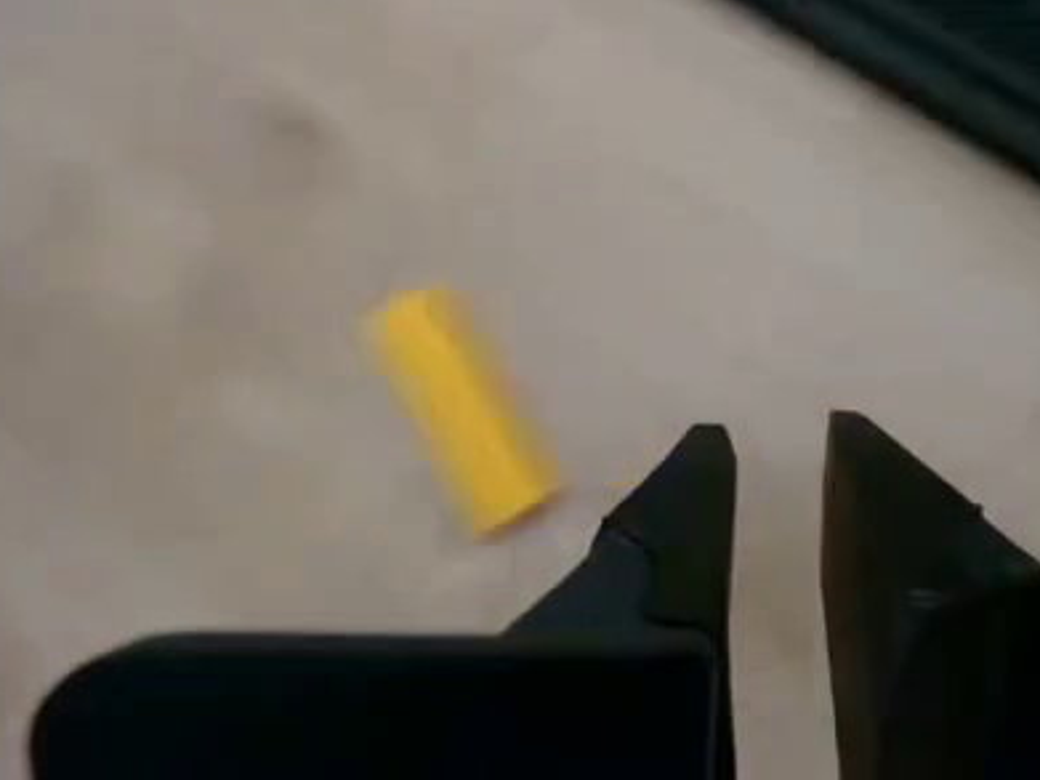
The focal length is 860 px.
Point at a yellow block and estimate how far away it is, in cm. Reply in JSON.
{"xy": [440, 366], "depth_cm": 26.5}
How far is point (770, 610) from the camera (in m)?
0.240
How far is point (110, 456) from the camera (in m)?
0.271
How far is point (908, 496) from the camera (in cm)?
8.1
